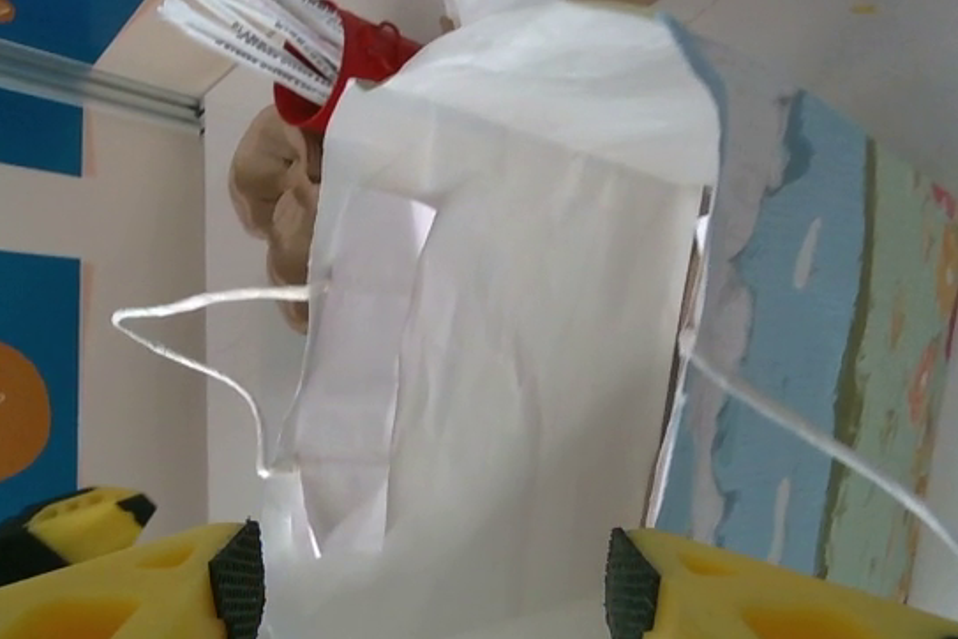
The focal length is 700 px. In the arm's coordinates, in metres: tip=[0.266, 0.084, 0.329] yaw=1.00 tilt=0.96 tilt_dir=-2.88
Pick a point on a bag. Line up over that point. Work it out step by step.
Bag: pixel (517, 290)
Going straight down, the gripper lands at: (868, 460)
Gap right in the image: about -0.112 m
Gap up in the image: about 0.064 m
Image right, in the arm's axes = (cos(yaw), sin(yaw)) = (cos(1.00), sin(1.00)) = (0.540, 0.841)
Image up, in the arm's axes = (-sin(yaw), cos(yaw)) = (-0.841, 0.540)
Move = gap right * image right + gap up * image up = -0.112 * (0.540, 0.841) + 0.064 * (-0.841, 0.540) = (-0.114, -0.060) m
Goal = tip + move = (0.266, 0.084) + (-0.114, -0.060) = (0.152, 0.024) m
Length of the move = sqrt((-0.114)^2 + (-0.060)^2) = 0.129 m
Lined up already (within 0.02 m)? 0.129 >= 0.02, so no
